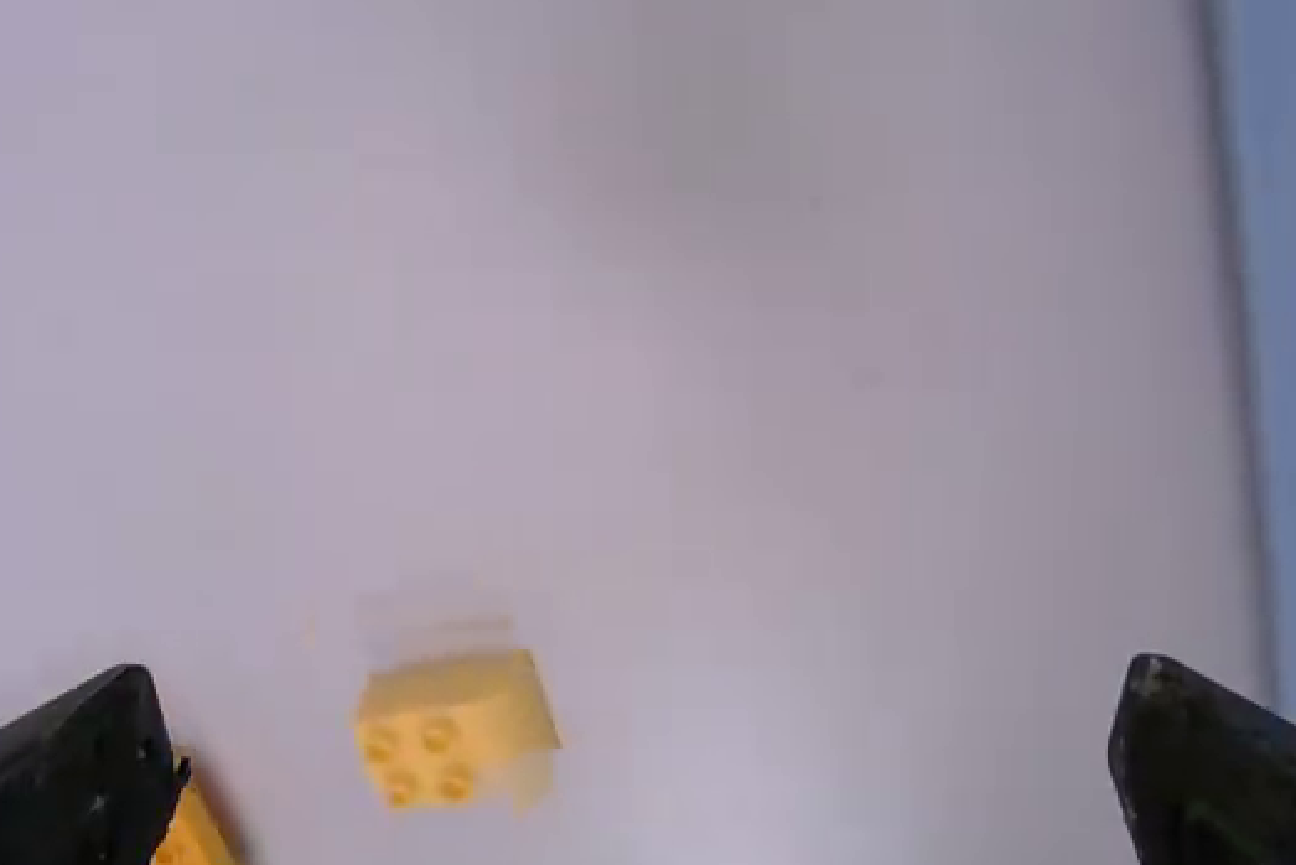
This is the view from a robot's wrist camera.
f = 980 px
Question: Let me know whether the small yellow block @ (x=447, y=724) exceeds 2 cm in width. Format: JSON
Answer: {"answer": true}

